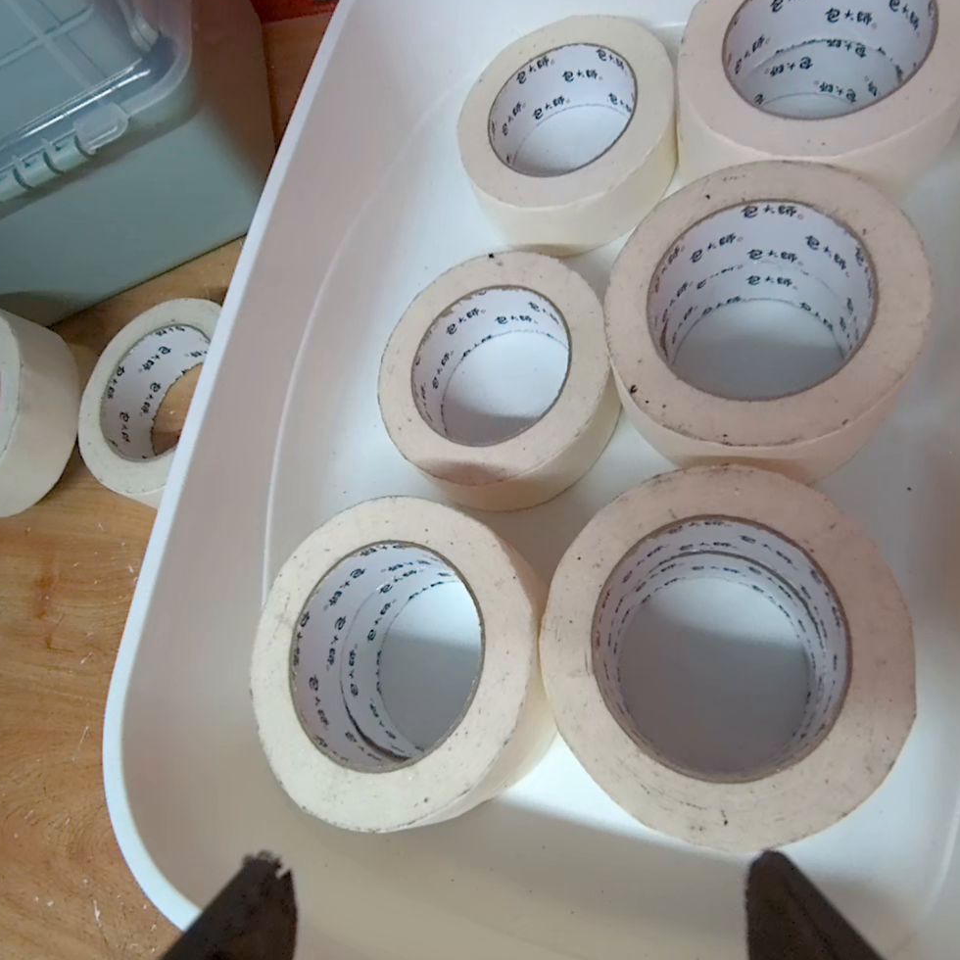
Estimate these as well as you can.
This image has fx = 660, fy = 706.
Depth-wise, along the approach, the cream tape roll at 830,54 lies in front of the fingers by 32.2 centimetres.
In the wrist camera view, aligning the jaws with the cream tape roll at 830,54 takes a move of 15.1 centimetres right and 13.4 centimetres up.
